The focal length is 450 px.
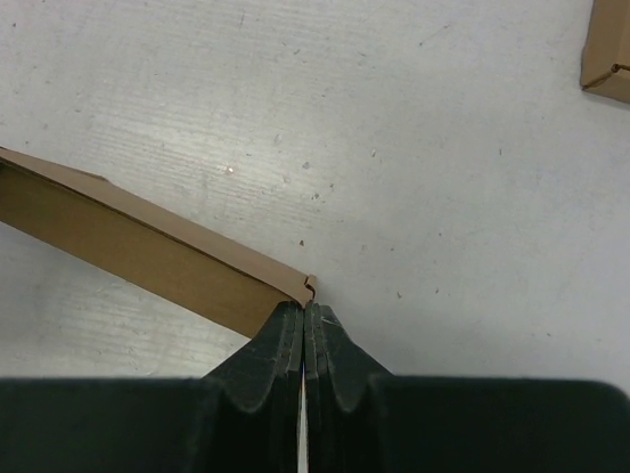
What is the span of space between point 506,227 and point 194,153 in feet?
0.585

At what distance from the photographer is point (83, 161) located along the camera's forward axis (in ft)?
0.798

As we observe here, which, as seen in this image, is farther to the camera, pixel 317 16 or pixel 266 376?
pixel 317 16

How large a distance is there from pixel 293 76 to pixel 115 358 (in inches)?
7.21

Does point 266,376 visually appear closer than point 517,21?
Yes

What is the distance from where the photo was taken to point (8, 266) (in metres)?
0.240

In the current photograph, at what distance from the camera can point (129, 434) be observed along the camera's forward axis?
2.9cm

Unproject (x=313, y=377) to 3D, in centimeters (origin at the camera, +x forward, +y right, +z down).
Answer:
(8.5, 0.0, 2.7)

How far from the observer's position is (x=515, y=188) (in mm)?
253

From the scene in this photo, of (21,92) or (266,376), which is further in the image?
(21,92)

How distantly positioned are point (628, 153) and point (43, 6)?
0.340m

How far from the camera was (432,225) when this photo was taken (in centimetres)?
25.0

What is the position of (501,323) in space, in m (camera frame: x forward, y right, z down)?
(0.250, 0.104, 0.048)

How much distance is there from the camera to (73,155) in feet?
0.798

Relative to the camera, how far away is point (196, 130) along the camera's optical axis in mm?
247

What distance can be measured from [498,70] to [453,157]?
5.7 cm

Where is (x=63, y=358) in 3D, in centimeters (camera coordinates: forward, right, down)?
(23.9, -13.7, 6.6)

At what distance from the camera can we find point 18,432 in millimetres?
29

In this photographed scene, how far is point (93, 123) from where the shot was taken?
244mm

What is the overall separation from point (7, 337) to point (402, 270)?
0.719 ft

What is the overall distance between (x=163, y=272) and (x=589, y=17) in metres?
0.272
